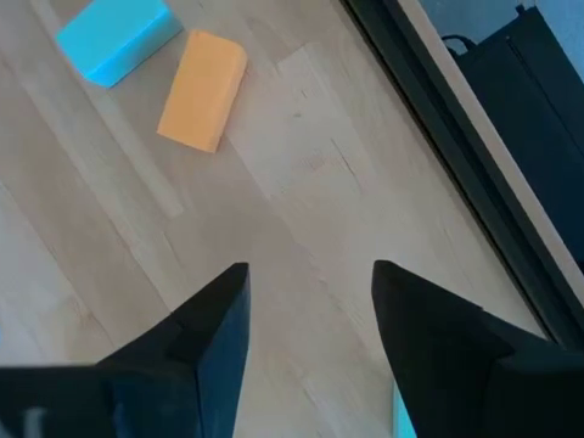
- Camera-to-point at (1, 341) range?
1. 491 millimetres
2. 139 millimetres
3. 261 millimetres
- 3. 261 millimetres
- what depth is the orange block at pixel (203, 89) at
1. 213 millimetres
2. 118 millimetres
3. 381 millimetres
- 1. 213 millimetres
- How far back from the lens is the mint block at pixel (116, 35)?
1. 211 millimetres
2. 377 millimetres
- 1. 211 millimetres
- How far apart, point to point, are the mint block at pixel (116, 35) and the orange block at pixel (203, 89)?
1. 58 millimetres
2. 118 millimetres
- 1. 58 millimetres
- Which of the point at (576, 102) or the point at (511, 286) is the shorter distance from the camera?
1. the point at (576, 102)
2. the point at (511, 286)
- 2. the point at (511, 286)
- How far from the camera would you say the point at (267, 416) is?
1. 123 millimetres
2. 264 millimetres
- 2. 264 millimetres
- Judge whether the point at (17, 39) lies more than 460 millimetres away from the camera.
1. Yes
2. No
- 2. No
